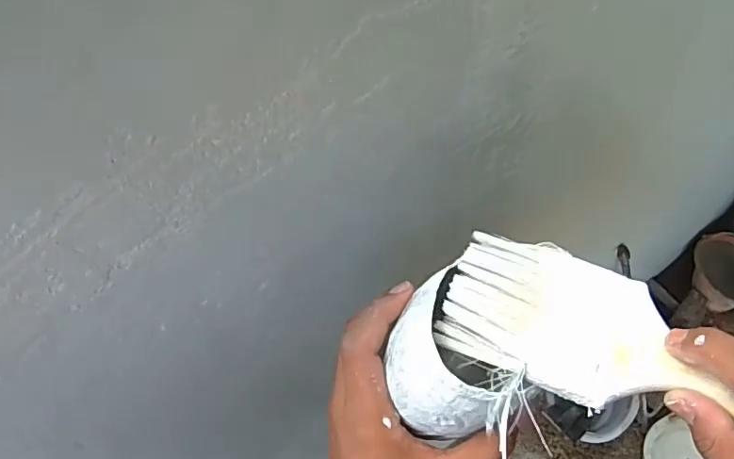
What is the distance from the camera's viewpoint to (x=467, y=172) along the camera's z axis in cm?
41.9

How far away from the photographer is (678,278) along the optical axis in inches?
63.46

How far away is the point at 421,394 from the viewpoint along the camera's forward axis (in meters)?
0.275

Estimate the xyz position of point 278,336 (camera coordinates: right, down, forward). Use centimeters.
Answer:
(-6.8, 8.0, 43.3)

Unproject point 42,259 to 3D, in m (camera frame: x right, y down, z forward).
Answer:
(-0.143, 0.007, 0.227)

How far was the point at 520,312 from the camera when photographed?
0.255 metres

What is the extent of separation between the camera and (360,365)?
0.301 meters

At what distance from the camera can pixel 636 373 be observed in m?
0.231

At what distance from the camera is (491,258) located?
0.888 feet

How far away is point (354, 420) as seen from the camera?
304 mm

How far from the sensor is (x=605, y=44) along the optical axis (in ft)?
1.287
